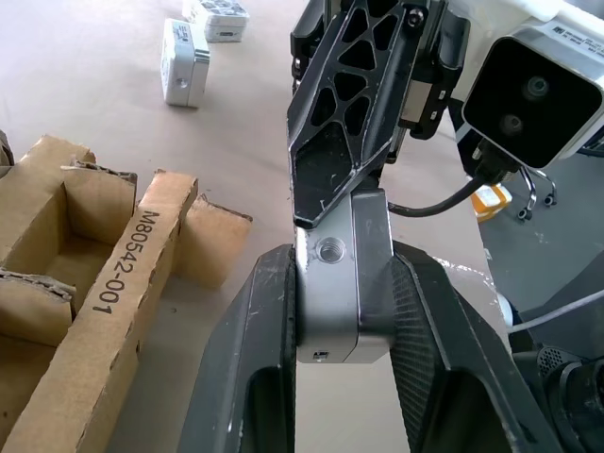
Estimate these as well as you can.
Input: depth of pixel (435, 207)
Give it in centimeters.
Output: 22.3 centimeters
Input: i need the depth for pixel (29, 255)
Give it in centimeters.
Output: 12.6 centimeters
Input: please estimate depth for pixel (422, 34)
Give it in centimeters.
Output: 10.7 centimeters
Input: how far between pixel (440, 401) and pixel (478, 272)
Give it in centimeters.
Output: 21.1 centimeters
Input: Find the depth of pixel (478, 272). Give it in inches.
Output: 9.8 inches
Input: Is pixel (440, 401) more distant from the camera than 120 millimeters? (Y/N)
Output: N
